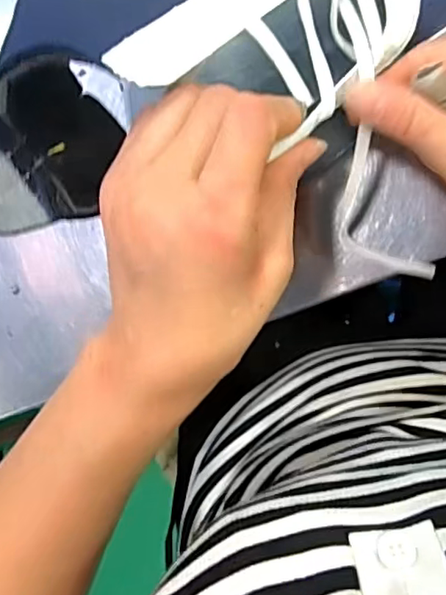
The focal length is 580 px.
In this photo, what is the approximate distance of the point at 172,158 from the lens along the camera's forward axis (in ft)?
0.665

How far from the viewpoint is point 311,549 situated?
19.2 centimetres

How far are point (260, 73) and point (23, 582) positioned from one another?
0.768ft

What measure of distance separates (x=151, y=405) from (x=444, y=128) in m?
0.157

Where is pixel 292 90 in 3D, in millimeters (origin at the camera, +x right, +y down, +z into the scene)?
(28, -84, 229)

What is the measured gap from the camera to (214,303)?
8.41 inches

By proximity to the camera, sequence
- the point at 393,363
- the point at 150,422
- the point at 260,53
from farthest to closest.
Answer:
the point at 393,363 → the point at 150,422 → the point at 260,53

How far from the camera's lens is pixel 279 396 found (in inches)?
16.37

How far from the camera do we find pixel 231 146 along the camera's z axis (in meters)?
0.190

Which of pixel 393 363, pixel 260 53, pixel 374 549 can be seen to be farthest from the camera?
pixel 393 363

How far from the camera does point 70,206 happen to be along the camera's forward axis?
25.3cm

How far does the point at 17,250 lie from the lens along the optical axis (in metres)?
0.376

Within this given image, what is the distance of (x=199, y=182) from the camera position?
0.635ft

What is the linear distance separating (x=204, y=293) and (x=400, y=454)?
10.6cm

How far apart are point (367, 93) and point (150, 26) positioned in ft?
0.287

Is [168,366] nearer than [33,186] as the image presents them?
Yes

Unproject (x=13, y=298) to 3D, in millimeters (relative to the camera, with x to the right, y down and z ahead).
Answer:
(-135, 0, 382)

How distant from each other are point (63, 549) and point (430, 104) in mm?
242

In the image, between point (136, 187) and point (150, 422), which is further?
point (150, 422)

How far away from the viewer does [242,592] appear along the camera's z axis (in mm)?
189

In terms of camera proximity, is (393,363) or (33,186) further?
(393,363)

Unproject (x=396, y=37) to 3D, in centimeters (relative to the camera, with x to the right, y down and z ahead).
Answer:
(7.2, -10.8, 23.1)
